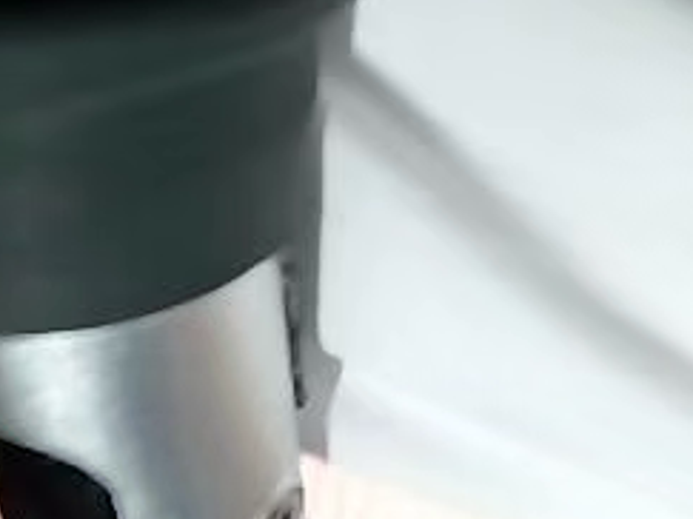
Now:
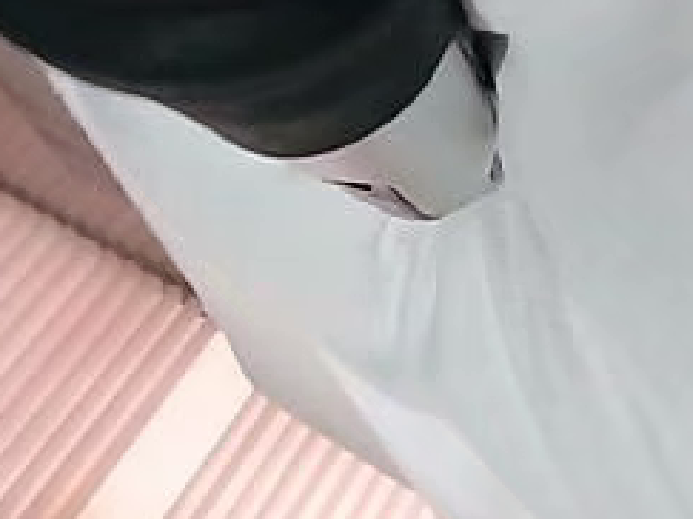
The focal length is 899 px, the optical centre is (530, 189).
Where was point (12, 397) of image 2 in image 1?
hidden
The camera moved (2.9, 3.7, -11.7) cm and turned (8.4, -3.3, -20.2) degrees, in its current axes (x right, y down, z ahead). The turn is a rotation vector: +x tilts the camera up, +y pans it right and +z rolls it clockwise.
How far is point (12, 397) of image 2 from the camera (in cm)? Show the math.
In image 1: hidden, so can't triangulate
Depth by eye ≈ 175.0 cm
